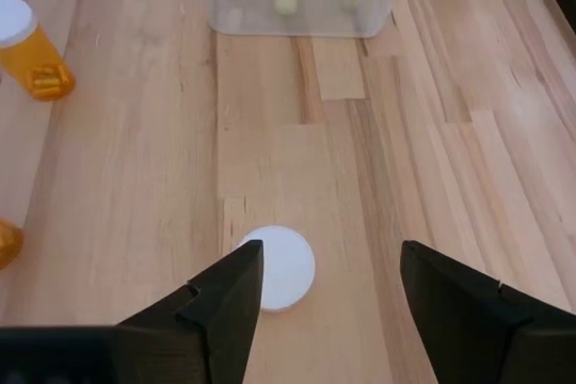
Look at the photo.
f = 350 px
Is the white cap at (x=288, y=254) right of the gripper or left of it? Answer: Left.
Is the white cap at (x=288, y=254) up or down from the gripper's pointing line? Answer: Down.
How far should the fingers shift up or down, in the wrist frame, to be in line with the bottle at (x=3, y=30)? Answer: Up by 0.079 m.
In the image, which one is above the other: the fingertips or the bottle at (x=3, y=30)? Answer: The bottle at (x=3, y=30).
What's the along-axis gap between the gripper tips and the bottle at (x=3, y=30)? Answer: Roughly 0.167 m.
